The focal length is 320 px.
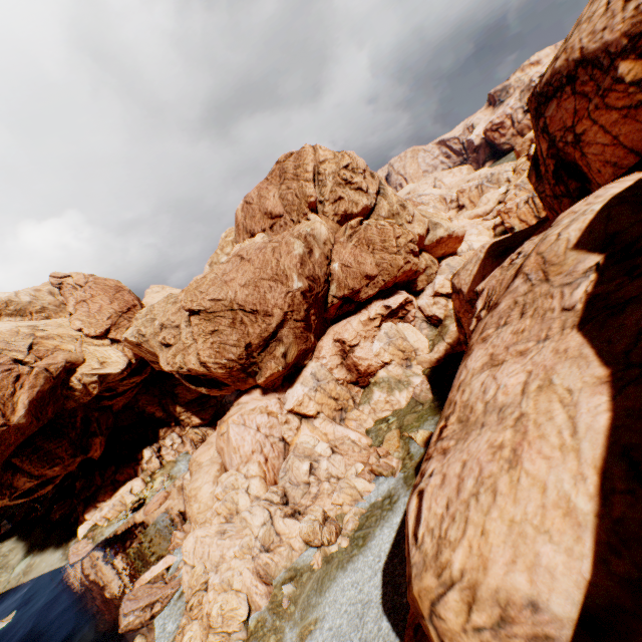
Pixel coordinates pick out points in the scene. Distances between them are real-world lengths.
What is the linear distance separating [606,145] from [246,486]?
33.0 m

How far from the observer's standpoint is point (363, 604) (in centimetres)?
1916

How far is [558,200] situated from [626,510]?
47.5ft

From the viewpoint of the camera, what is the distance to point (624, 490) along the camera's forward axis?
4.80 metres

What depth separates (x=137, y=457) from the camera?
59.3 metres

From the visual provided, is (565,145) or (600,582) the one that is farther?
(565,145)

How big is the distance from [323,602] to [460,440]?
20.4 metres

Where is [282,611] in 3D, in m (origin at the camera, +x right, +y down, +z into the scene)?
(-2.65, 19.95, 22.05)

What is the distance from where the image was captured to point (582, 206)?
9.95 m

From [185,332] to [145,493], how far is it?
36.4 meters

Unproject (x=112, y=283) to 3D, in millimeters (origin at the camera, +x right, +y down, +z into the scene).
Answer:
(-37670, -6808, 58094)

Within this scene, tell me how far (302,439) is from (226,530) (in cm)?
983

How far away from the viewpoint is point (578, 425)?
5672 millimetres

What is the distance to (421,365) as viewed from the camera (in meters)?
42.9

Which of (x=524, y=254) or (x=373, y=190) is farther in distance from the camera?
(x=373, y=190)

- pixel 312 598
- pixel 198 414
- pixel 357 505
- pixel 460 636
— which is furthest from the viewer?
pixel 198 414

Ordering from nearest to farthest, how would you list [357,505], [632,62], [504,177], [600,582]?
[600,582], [632,62], [357,505], [504,177]

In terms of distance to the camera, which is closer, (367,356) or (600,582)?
(600,582)

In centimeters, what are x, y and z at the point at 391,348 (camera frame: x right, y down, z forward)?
(925, 361, 4197)

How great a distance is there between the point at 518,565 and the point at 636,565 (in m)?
1.60

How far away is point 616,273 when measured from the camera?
22.6ft

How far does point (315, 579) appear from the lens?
22.9 metres

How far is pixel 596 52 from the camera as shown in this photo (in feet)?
34.8
